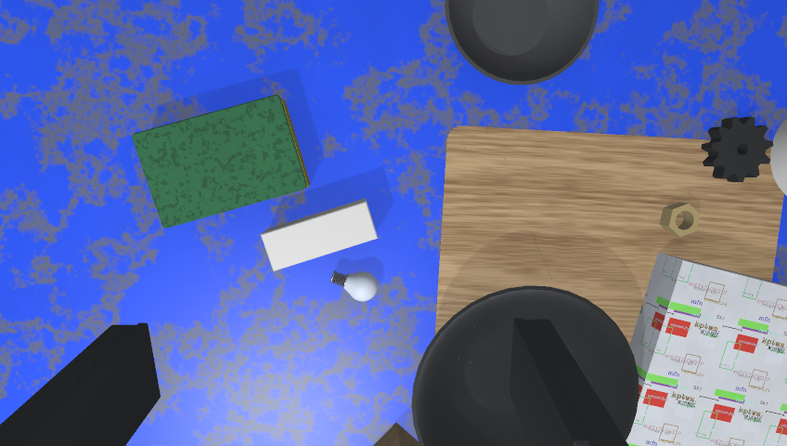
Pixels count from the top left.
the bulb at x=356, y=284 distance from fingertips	28.4 cm
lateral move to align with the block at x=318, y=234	Left by 4.3 cm
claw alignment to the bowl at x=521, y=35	Right by 12.0 cm, up by 9.5 cm
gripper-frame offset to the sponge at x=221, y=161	Left by 11.6 cm, up by 0.2 cm, forward by 26.6 cm
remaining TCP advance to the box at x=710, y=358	26.3 cm
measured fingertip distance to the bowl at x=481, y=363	34.4 cm
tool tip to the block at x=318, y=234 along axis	25.7 cm
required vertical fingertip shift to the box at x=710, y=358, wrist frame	Down by 16.5 cm
